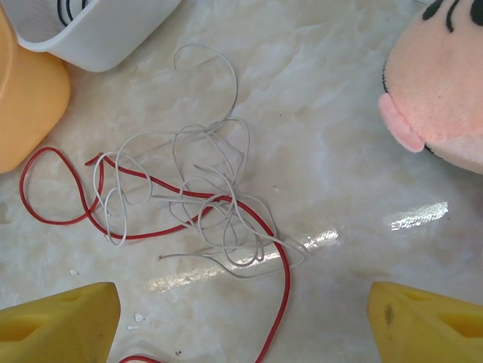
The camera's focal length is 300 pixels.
Follow the gripper's pointing line: does it get within 4.1 centimeters of the pink plush toy at pixel (432,101)?
(A) No
(B) Yes
(A)
What is the depth gap between the gripper fingertips and the pink plush toy at pixel (432,101), along the approach direction only?
(A) 5.5 centimeters
(B) 8.5 centimeters
(A)
